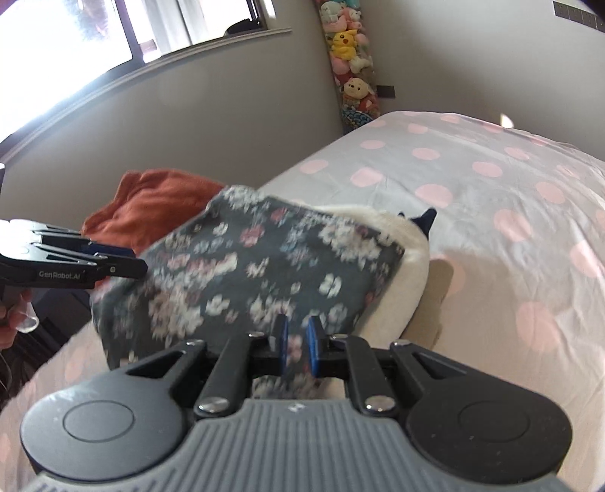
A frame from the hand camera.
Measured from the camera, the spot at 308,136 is 1.7 meters away.
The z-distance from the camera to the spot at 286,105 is 1.5 meters.
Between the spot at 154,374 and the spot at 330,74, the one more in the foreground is the spot at 154,374.
